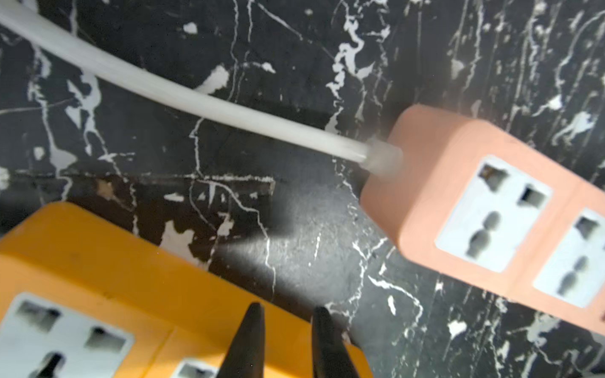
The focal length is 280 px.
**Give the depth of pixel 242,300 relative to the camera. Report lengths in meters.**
Approx. 0.119 m

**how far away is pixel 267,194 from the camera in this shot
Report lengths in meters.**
Approx. 0.115 m

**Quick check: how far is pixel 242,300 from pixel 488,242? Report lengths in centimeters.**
Approx. 9.4 cm

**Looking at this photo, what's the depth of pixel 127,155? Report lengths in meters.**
Approx. 0.099 m

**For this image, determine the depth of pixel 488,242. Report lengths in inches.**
Approx. 4.1 in

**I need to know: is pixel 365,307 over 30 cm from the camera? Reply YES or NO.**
NO

